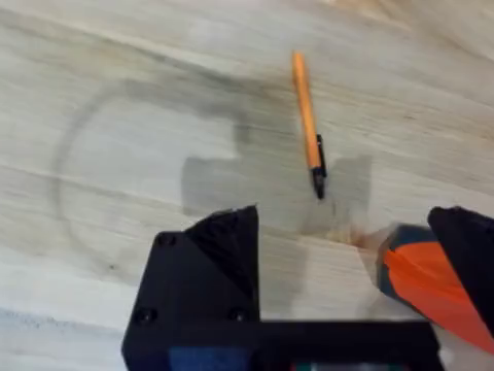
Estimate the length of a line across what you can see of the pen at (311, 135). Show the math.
Physical size ≈ 14.5 cm
Endpoints: (298, 53), (322, 198)
Apparent size = √((322 - 298)² + (198 - 53)²) = 147 px
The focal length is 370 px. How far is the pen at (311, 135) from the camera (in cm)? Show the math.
Depth = focal length · physical size / apparent size = 370 · 14.5 / 147 = 36.5 cm
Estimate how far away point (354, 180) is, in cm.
39.1
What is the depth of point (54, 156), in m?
0.35
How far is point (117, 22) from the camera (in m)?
0.34
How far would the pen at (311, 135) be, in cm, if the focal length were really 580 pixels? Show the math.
Depth = focal length · physical size / apparent size = 580 · 14.5 / 147 = 57.2 cm
